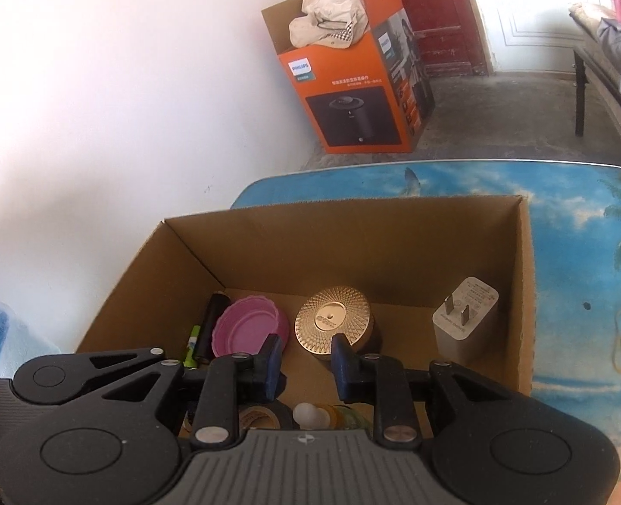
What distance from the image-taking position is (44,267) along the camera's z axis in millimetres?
593

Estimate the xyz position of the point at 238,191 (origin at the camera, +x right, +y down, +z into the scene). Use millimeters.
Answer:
(-256, -221, 1126)

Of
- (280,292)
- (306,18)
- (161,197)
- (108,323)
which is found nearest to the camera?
(108,323)

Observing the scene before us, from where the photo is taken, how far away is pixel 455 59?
140.2cm

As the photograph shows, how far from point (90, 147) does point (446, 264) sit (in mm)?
866

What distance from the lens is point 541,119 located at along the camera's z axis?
0.989m

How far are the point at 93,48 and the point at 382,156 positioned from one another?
1.109 m

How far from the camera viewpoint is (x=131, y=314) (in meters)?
0.258

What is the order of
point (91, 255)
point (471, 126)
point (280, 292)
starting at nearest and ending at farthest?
point (280, 292) → point (91, 255) → point (471, 126)

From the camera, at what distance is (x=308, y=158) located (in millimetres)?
1431

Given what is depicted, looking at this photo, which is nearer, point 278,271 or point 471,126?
point 278,271

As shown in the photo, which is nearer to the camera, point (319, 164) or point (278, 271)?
point (278, 271)

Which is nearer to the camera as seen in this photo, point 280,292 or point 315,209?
point 315,209

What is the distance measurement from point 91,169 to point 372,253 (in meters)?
0.803

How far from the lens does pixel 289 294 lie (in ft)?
1.008

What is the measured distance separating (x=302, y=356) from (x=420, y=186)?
0.728ft

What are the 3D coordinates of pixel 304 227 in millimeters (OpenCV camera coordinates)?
(-4, -17, 221)

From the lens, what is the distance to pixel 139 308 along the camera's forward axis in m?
0.267

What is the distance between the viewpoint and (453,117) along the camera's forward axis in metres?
1.229

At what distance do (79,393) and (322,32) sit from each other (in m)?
1.188

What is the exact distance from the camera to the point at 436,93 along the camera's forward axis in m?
1.423

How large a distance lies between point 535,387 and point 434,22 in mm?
1787

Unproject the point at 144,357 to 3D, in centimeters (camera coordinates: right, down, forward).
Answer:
(-8.5, 5.3, 14.3)
